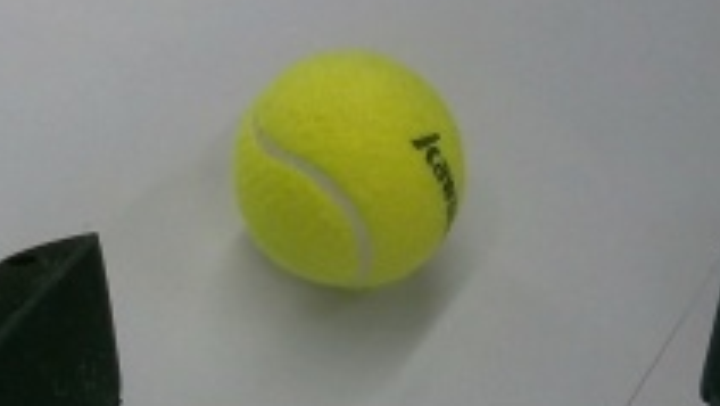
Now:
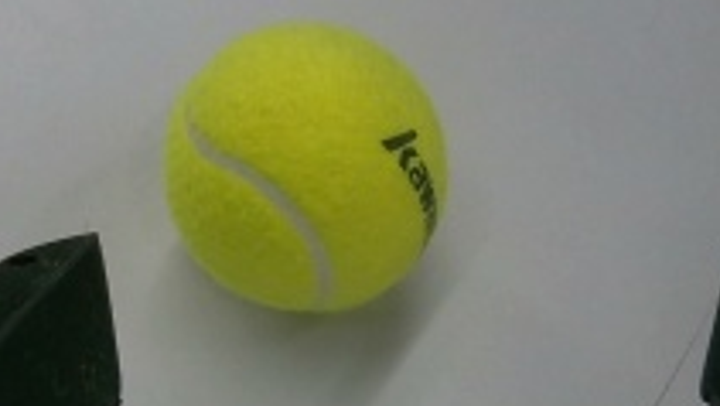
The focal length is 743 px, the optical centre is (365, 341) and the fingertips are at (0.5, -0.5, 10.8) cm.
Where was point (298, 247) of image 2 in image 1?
[344, 226]
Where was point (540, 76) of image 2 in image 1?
[547, 98]
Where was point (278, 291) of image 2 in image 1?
[325, 267]
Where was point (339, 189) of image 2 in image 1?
[377, 178]
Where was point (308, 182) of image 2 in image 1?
[353, 173]
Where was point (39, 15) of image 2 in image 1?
[119, 52]
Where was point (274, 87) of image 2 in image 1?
[326, 98]
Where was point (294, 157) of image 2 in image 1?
[341, 153]
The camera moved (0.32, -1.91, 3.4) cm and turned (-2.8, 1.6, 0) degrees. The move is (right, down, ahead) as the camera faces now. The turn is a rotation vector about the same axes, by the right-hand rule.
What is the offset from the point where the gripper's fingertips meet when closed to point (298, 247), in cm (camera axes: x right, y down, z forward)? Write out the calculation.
Match in image 1: (344, 226)
Lens distortion: small
With the camera's turn undone = (344, 226) rotated by (2.8, -1.6, 0) degrees = (323, 188)
Parallax in y = 188 - 247 = -59 px
Pixels from centre = 188 - 341 = -153 px
Depth = (focal length · move down - pixels from centre · move ahead) / parallax = (743 · (-1.91) - (-153) · 3.4) / (-59) = (-1419.13 - (-520.2)) / (-59) = -898.93 / (-59) = 15.2 cm
Right of the camera = (x - centre x) · depth / focal length = (298 - 365) · 15.2 / 743 = -1.4 cm
Down from the camera = (y - centre y) · depth / focal length = (247 - 341) · 15.2 / 743 = -1.9 cm
Offset = (right, down, depth) - fingertips = (-1.4, -1.9, 15.2) - (0.5, -0.5, 10.8) = (-1.9, -1.4, 4.4) cm
Would closing now pinch that exact spot? no
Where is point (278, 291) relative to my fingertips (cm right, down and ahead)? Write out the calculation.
Match in image 1: (325, 267)
Lens distortion: small
With the camera's turn undone = (325, 267) rotated by (2.8, -1.6, 0) degrees = (304, 230)
Parallax in y = 230 - 291 = -61 px
Pixels from centre = 230 - 341 = -111 px
Depth = (focal length · move down - pixels from centre · move ahead) / parallax = (743 · (-1.91) - (-111) · 3.4) / (-61) = (-1419.13 - (-377.4)) / (-61) = -1041.73 / (-61) = 17.1 cm
Right of the camera = (x - centre x) · depth / focal length = (278 - 365) · 17.1 / 743 = -2.0 cm
Down from the camera = (y - centre y) · depth / focal length = (291 - 341) · 17.1 / 743 = -1.2 cm
Offset = (right, down, depth) - fingertips = (-2.0, -1.2, 17.1) - (0.5, -0.5, 10.8) = (-2.5, -0.7, 6.3) cm
Would closing now pinch that exact spot? no
